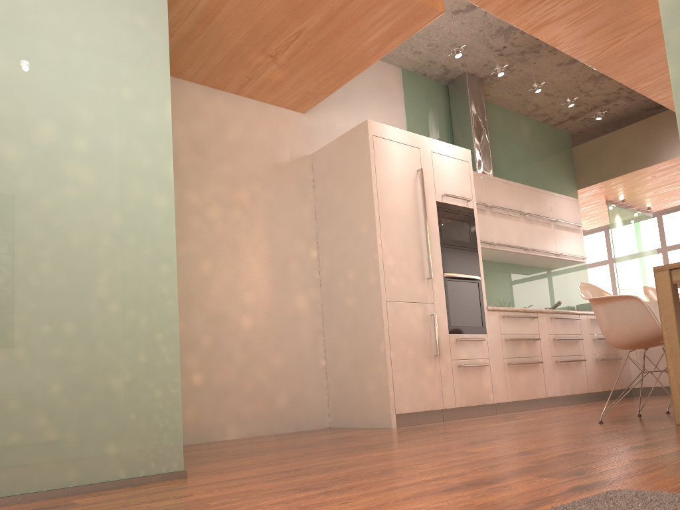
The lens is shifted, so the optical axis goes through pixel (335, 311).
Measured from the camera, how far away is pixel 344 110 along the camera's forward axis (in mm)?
5246

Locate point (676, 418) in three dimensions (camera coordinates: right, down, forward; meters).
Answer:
(1.71, 0.53, 2.94)

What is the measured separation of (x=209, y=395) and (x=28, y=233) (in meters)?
2.19

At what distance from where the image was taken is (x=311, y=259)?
477cm

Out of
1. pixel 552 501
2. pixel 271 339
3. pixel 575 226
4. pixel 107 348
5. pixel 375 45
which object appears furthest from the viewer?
pixel 575 226

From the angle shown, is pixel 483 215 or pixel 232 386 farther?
pixel 483 215

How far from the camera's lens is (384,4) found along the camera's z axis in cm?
361

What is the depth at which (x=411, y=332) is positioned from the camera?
14.2ft

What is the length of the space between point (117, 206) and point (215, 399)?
209 cm

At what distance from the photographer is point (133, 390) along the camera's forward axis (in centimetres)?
218

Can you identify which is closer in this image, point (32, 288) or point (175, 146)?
point (32, 288)

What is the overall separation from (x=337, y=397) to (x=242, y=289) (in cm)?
112

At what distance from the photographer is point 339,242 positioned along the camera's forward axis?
4608mm

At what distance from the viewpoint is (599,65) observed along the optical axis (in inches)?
191

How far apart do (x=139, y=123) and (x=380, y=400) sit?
2.55m

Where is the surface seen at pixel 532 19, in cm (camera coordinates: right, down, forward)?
(139, -207, 415)

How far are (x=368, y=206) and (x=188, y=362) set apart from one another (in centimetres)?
171

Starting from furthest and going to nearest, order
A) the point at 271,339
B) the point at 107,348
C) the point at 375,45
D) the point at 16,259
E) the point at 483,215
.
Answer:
the point at 483,215 > the point at 271,339 > the point at 375,45 > the point at 107,348 > the point at 16,259

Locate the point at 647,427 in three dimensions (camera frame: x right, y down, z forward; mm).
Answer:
(1563, 578, 2937)

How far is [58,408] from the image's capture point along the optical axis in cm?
202

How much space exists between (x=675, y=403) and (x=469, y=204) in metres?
2.52

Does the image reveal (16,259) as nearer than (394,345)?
Yes

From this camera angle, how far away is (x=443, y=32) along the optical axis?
525 centimetres
